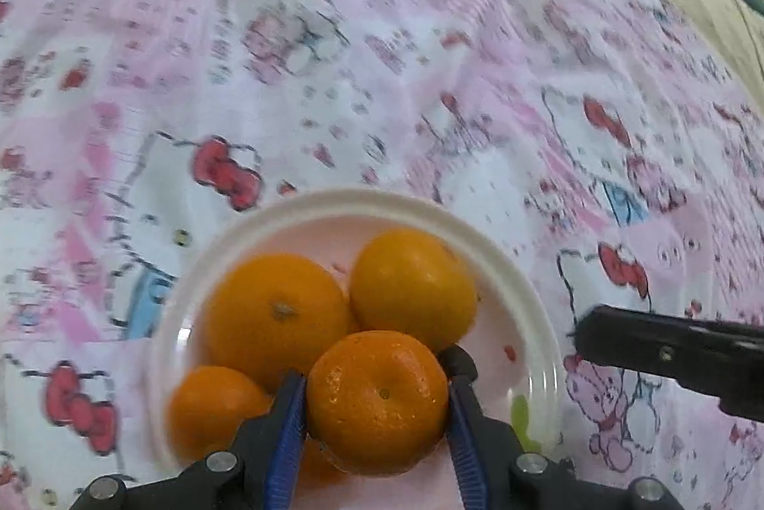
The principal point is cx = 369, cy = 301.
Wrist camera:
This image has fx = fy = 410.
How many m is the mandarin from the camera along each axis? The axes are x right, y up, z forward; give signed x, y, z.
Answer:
(0.001, -0.031, 0.101)
